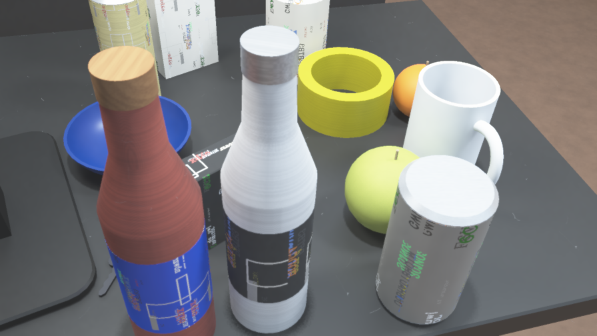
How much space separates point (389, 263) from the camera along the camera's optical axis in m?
0.405

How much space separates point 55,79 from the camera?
64.4 centimetres

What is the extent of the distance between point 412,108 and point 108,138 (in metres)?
0.298

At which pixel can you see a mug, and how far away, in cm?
(454, 121), 46.1 cm

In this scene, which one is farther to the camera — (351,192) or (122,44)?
(122,44)

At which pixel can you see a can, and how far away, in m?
[434,237], 0.355 m

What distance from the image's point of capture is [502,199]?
53.0 cm

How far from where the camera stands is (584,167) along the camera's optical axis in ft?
5.525

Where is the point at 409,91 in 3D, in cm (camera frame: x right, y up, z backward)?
(11.7, 8.0, -58.2)

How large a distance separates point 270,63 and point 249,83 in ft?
0.064

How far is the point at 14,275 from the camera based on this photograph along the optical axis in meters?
0.433

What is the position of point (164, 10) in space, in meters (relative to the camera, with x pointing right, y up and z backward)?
(-0.145, 0.170, -0.598)

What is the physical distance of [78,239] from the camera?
0.461m

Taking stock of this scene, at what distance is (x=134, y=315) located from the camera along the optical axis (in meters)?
0.363

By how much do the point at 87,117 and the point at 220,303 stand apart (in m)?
0.252

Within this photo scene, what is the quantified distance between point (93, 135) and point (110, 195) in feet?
0.941

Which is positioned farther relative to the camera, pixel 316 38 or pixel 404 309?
pixel 316 38

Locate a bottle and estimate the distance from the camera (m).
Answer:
[150,204], 0.295 m

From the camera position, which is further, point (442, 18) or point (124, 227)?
point (442, 18)

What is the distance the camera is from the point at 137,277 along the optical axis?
0.327 m
